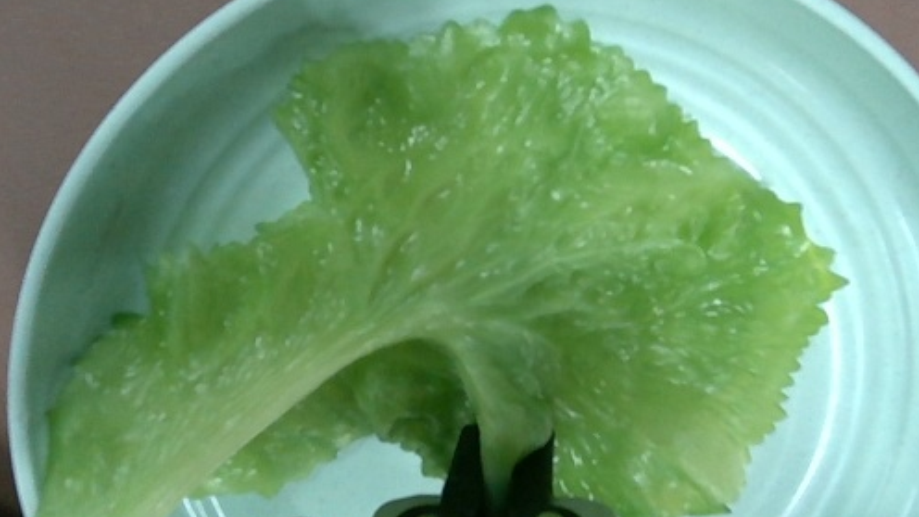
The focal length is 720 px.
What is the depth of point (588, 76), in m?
0.136
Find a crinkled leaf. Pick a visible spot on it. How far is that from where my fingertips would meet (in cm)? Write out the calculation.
Where the fingertips would meet: pixel (505, 496), depth ≈ 16.4 cm
Crinkled leaf: pixel (506, 217), depth ≈ 13.3 cm
Forward = object depth - fingertip depth = 13.3 - 16.4 = -3.1 cm
Right of the fingertips ≈ 0.2 cm
Down from the fingertips ≈ -6.4 cm
Straight-line distance = sqrt(forward^2 + right^2 + down^2) = sqrt((-3.1)^2 + 0.2^2 + (-6.4)^2) = 7.1 cm
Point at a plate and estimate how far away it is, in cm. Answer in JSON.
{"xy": [897, 197], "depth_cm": 14.5}
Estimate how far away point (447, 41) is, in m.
0.134
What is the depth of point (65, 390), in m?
0.135
